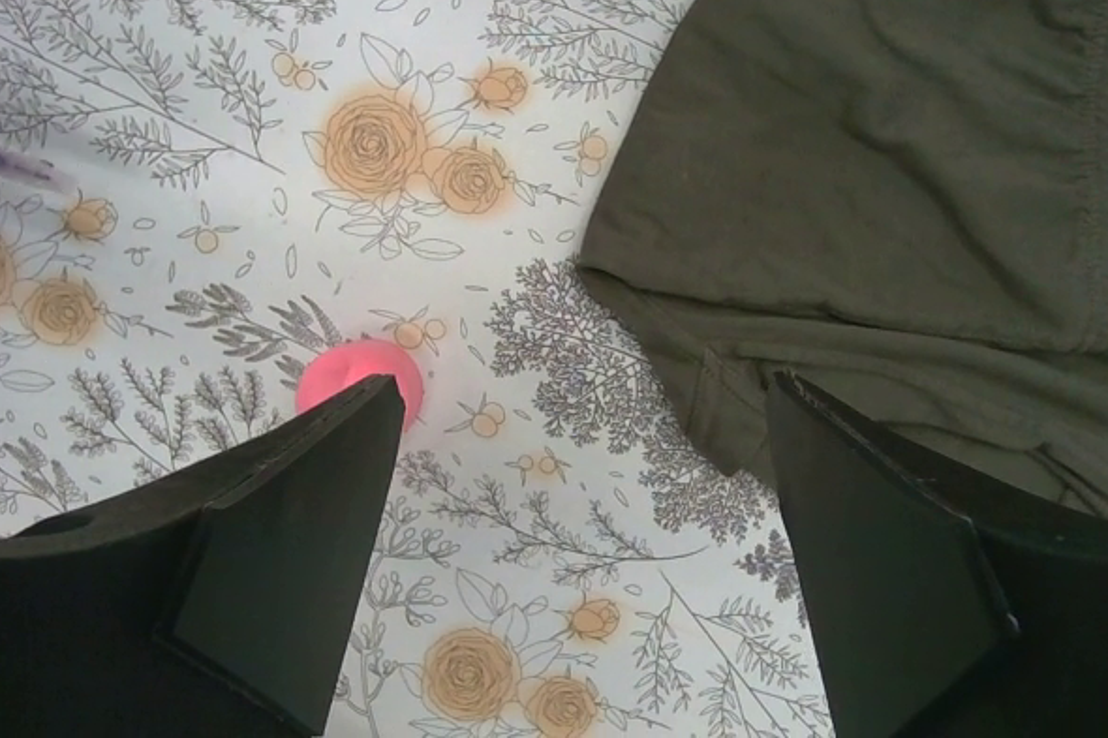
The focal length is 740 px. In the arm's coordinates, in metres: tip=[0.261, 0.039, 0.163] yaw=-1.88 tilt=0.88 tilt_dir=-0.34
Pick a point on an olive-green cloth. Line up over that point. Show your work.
Olive-green cloth: pixel (926, 81)
Spot straight below the gripper: (570, 346)
Error right in the image ≈ 0.134 m
Error up in the image ≈ 0.103 m
Image right, in the arm's axes = (cos(yaw), sin(yaw)) = (cos(-1.88), sin(-1.88)) = (-0.304, -0.953)
Image up, in the arm's axes = (-sin(yaw), cos(yaw)) = (0.953, -0.304)
Move = error right * image right + error up * image up = 0.134 * (-0.304, -0.953) + 0.103 * (0.953, -0.304) = (0.057, -0.159) m
New position = tip + move = (0.261, 0.039) + (0.057, -0.159) = (0.318, -0.120) m
Length of the move = sqrt(0.057^2 + (-0.159)^2) = 0.169 m
Already lined up (within 0.02 m)? 0.169 >= 0.02, so no
